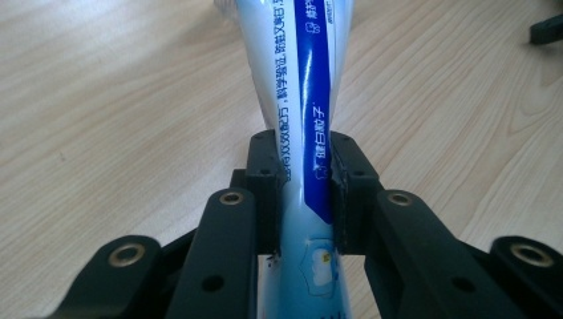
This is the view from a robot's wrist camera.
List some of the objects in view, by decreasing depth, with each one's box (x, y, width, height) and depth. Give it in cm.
black plastic part: [331, 132, 53, 123]; 9.0 cm
black plastic part: [490, 237, 73, 82]; 6.4 cm
black plastic part: [365, 190, 159, 129]; 6.1 cm
black plastic part: [166, 189, 92, 130]; 6.1 cm
black plastic part: [49, 235, 113, 84]; 5.8 cm

